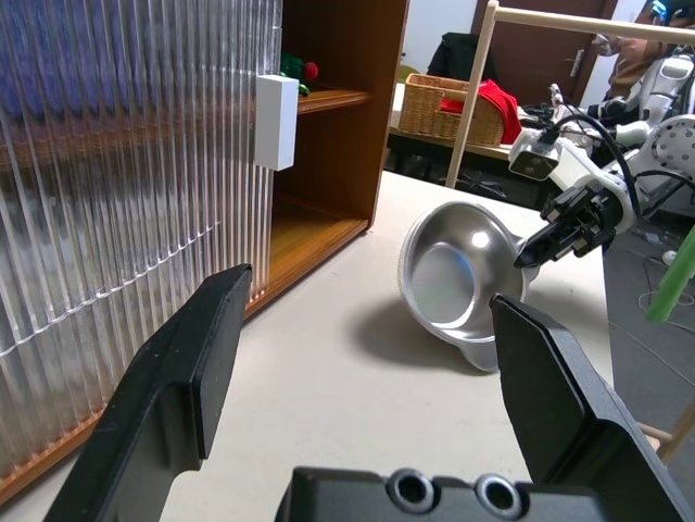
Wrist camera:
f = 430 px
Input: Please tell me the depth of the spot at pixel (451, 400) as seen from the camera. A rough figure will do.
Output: From the lens, the spot at pixel (451, 400) is about 305 mm away.
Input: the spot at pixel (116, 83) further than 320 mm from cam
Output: no
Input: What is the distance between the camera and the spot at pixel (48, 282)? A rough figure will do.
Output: From the lens, the spot at pixel (48, 282) is about 183 mm away.
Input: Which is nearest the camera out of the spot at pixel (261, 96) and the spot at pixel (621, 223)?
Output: In the comparison between the spot at pixel (261, 96) and the spot at pixel (621, 223), the closer to the camera is the spot at pixel (261, 96).
